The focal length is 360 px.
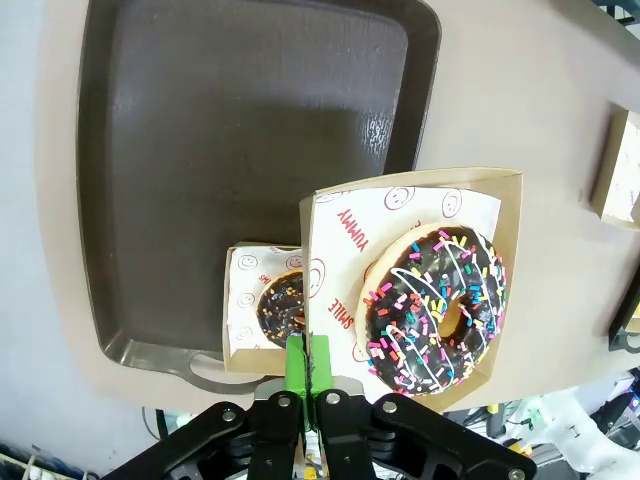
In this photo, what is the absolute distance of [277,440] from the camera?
8.3 cm

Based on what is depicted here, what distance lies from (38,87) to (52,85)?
18 millimetres

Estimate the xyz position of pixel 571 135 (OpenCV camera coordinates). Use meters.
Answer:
(0.287, -0.125, 0.329)

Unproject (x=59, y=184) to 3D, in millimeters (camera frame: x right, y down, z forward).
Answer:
(-248, -57, 279)

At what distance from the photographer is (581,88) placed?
306 mm

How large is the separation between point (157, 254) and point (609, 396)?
2278 millimetres

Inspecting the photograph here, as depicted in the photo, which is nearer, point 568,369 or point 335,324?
point 335,324

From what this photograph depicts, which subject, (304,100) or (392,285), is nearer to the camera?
(392,285)

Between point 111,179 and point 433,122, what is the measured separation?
0.973ft

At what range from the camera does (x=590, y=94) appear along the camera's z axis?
1.018 feet

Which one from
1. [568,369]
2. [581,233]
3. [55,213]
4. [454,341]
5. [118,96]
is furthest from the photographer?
[568,369]

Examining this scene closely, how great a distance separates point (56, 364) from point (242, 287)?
0.992ft

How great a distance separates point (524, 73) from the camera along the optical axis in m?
0.29

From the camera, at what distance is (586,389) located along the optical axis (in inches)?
61.18

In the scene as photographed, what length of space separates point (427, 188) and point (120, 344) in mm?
358

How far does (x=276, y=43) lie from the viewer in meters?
0.26

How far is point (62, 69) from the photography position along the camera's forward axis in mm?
236

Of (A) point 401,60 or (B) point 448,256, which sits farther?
(A) point 401,60

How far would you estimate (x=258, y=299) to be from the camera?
0.32 m

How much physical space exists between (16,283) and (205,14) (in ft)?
1.16

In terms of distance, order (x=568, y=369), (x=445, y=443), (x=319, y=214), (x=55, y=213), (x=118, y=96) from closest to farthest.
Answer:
(x=445, y=443) < (x=319, y=214) < (x=118, y=96) < (x=55, y=213) < (x=568, y=369)

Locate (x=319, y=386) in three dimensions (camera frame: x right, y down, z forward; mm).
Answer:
(0, 46, 111)

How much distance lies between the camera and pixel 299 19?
255mm
